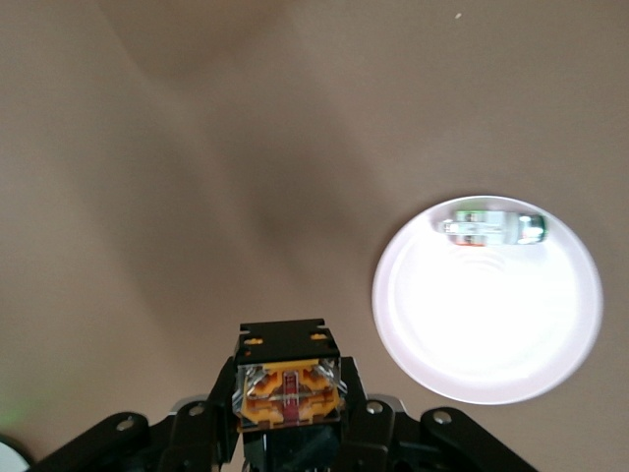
Comparing the surface at [485, 214] and the surface at [158, 33], the smaller distance from the camera belongs to the surface at [485, 214].
Of the pink plate @ [491, 335] and the orange switch @ [287, 386], the one sitting further away is the pink plate.
The camera sees the surface at [275, 441] at a depth of 12 centimeters.
From the viewpoint of this photo, the surface at [435, 93] is 34 centimeters away.
